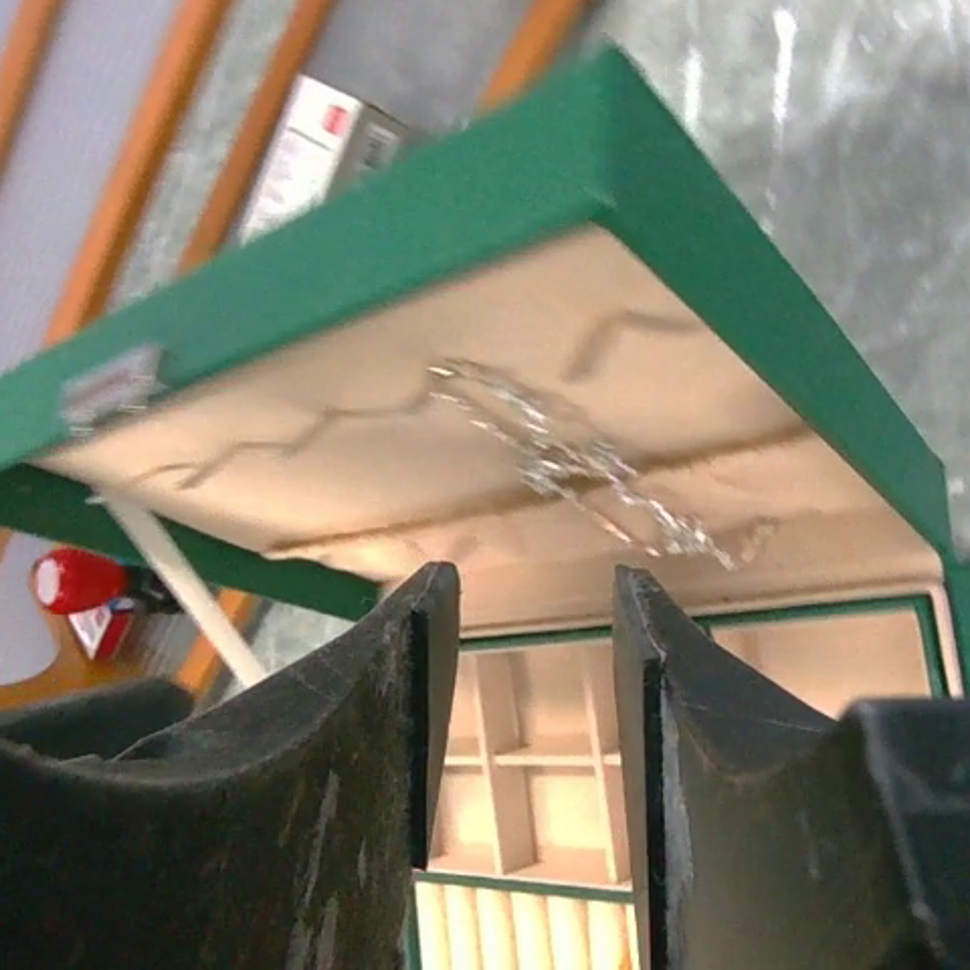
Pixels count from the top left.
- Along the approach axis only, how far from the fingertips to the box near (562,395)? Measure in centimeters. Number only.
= 6.2
